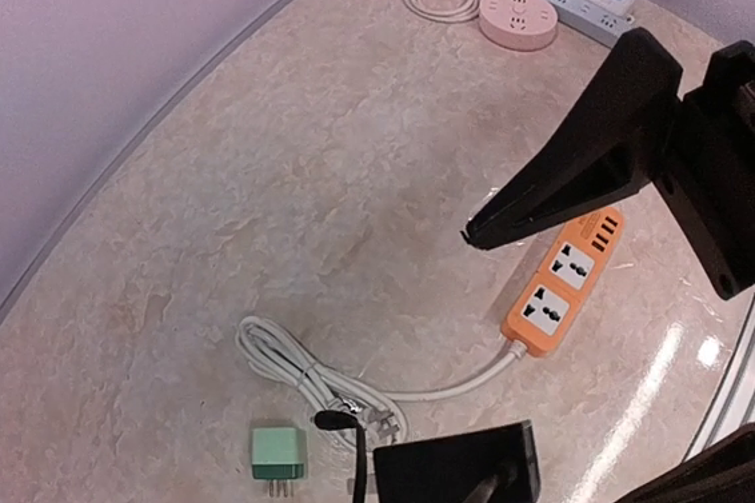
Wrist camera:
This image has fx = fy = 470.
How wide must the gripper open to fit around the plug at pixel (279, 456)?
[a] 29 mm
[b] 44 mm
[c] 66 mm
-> [b] 44 mm
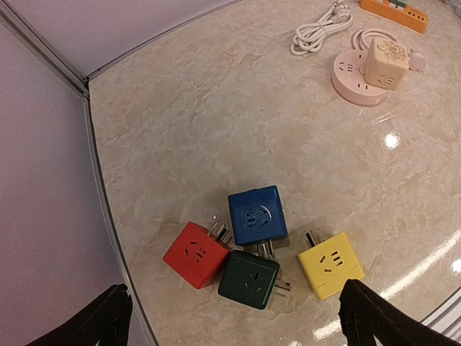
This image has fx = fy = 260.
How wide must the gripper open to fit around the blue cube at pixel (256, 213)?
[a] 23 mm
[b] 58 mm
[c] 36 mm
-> [b] 58 mm
